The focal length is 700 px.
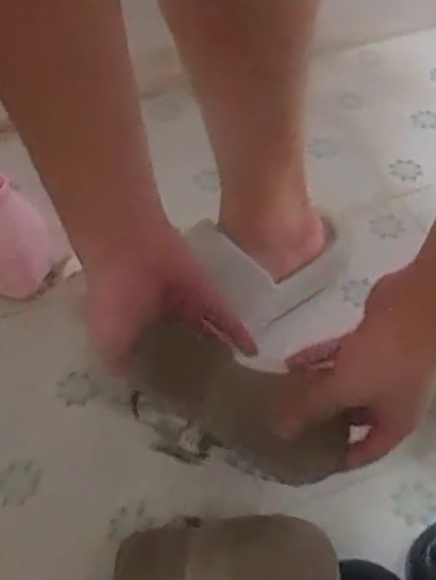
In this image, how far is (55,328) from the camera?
67.1 cm

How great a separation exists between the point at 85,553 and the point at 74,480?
6.6cm

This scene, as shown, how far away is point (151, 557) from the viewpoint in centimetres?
49.0

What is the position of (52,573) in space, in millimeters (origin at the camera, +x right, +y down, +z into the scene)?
(-128, 218, 519)

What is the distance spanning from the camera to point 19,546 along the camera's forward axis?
20.96 inches

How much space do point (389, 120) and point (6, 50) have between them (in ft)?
2.04

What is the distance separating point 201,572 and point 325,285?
33.1cm

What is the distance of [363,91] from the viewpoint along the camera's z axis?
2.964 feet

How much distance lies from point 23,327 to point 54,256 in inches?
3.11

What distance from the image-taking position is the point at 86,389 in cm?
63.4

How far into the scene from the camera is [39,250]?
2.297 ft

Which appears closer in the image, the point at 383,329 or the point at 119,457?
the point at 383,329

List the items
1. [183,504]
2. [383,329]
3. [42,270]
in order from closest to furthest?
1. [383,329]
2. [183,504]
3. [42,270]

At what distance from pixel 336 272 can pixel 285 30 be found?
280 millimetres

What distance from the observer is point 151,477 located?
1.884ft

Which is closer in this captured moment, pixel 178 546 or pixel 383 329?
pixel 383 329

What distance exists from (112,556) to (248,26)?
39.5 cm

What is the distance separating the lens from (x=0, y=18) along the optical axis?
0.36 meters

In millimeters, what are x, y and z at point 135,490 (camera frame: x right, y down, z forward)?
(-69, 167, 566)

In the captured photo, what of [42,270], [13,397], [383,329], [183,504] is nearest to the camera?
[383,329]

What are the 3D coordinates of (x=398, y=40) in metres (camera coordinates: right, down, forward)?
(0.221, -0.303, 0.895)

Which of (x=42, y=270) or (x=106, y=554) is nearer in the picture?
(x=106, y=554)

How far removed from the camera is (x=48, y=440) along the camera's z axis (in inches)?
23.50
